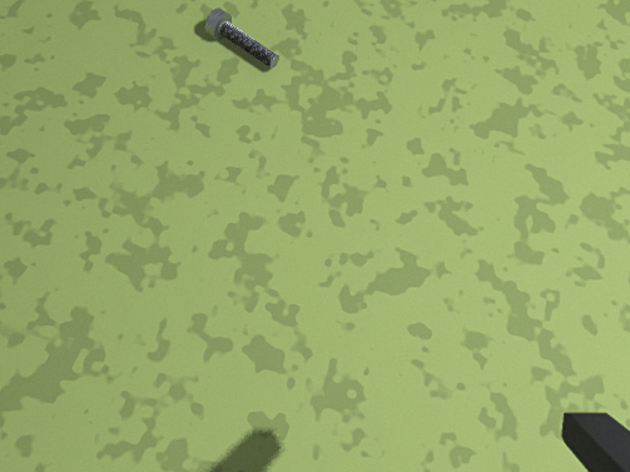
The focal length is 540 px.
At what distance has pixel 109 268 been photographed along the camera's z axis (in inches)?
7.16

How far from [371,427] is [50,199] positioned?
0.136 meters

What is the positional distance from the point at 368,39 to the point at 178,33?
0.082m

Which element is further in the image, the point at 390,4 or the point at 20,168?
the point at 390,4

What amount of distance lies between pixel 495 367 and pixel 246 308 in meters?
0.087

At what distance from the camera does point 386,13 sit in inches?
9.68

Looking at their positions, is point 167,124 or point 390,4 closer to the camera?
point 167,124

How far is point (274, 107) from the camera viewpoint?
0.218m

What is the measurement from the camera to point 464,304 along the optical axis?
19.2cm

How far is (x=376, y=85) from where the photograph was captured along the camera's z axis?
0.228m

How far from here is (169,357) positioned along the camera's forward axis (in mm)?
172

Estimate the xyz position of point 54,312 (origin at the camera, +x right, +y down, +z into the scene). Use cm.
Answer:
(-8.6, 2.5, 17.4)

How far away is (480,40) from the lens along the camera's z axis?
9.67 inches

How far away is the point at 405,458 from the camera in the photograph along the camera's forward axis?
0.168 metres

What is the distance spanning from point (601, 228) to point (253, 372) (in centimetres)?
14.4

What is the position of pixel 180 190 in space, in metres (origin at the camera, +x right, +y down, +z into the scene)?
(-0.050, -0.017, 0.197)

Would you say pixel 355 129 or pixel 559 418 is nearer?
pixel 559 418
